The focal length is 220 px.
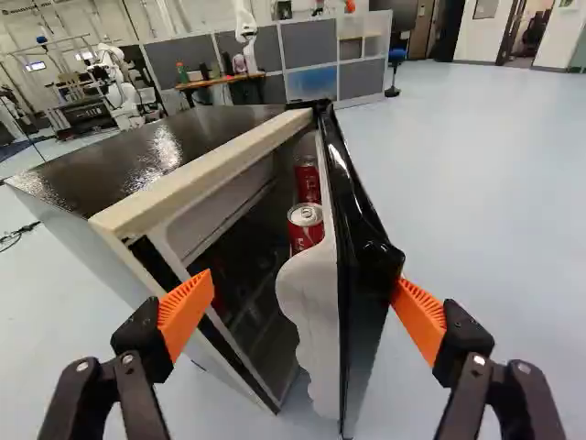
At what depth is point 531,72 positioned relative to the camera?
4441 mm

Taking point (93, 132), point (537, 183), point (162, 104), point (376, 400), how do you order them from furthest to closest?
point (93, 132) → point (162, 104) → point (537, 183) → point (376, 400)

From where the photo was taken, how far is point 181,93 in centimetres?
274.9

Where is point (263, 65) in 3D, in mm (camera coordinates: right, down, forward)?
(-565, -2331, 3035)

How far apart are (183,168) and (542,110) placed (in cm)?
419.7

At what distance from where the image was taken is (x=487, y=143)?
6.805 feet

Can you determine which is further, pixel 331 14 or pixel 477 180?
pixel 331 14

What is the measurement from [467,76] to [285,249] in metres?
6.353

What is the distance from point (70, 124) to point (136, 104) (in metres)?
3.585

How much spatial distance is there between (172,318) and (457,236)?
4.734 ft

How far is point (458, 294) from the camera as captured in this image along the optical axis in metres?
0.943

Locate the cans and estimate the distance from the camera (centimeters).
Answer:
[307, 228], 51.9 centimeters

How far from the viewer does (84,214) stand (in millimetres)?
219

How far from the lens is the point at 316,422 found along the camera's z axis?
61.4cm

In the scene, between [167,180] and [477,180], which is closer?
[167,180]

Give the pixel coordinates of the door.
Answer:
(360, 266)

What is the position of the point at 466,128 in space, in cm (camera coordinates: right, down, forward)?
(182.8, -114.4, 241.0)

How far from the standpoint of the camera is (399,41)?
613.7 centimetres

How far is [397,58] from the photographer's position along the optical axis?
12.040 ft
